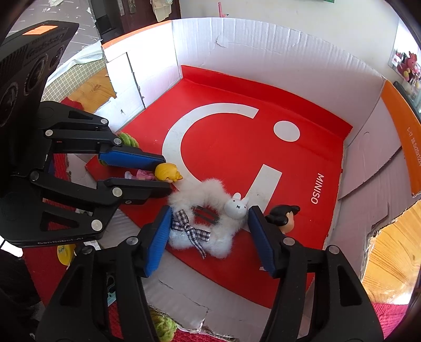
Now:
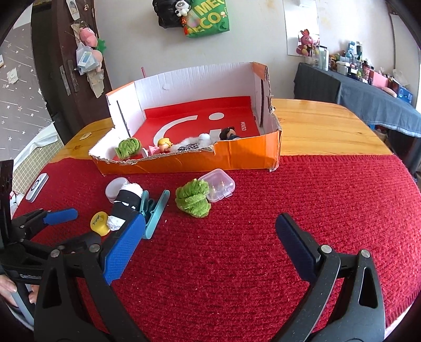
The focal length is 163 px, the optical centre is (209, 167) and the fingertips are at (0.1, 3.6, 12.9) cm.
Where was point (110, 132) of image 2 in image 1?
[108, 103]
